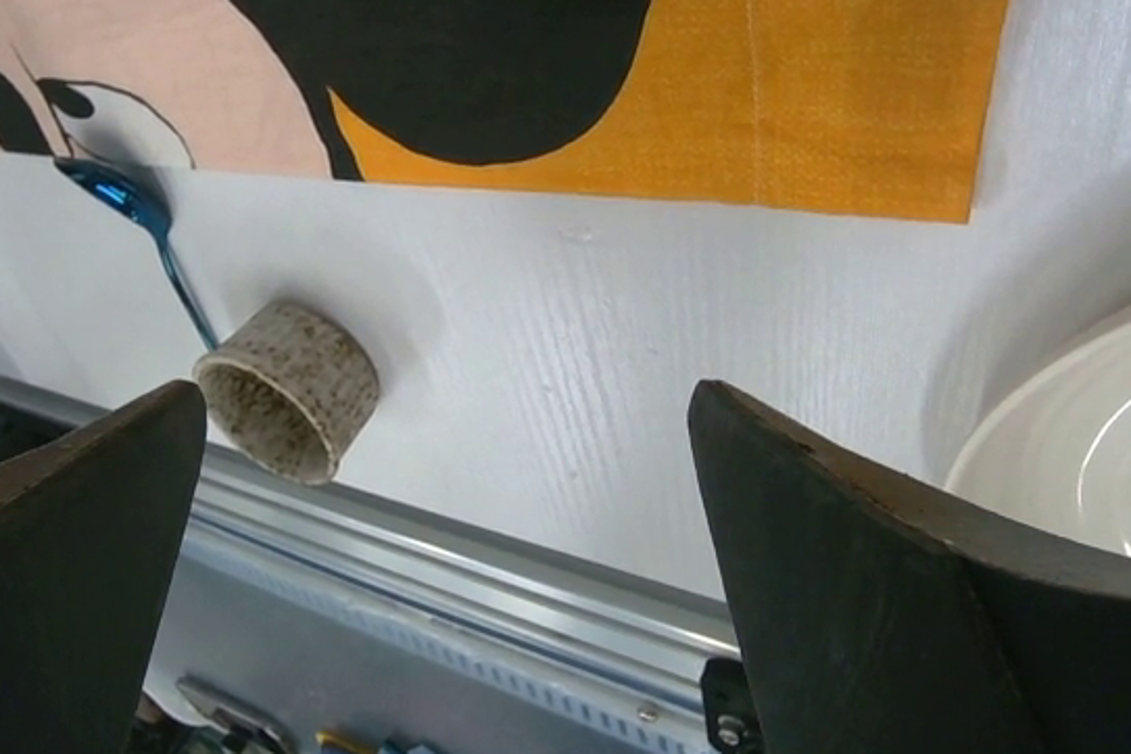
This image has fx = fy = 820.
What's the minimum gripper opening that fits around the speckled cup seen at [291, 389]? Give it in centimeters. roughly 6.3cm
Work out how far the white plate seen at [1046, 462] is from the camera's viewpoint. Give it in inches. It's about 8.1in away.
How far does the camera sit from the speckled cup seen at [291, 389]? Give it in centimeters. Looks like 30.5cm.
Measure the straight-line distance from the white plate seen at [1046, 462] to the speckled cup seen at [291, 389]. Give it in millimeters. Around 235mm.
